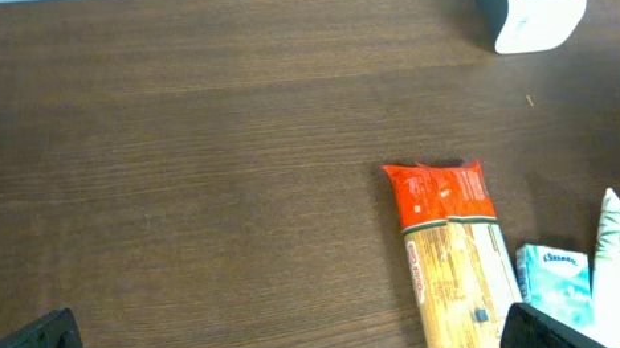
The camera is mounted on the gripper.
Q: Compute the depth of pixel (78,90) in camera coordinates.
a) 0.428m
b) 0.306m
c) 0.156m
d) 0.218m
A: a
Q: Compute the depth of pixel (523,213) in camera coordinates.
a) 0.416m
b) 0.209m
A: a
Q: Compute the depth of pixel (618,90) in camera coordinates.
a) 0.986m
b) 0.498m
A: b
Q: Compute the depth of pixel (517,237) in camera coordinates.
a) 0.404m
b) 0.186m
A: a
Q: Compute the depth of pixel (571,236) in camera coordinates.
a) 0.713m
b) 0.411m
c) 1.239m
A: b
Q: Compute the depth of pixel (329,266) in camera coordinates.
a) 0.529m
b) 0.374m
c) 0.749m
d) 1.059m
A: b
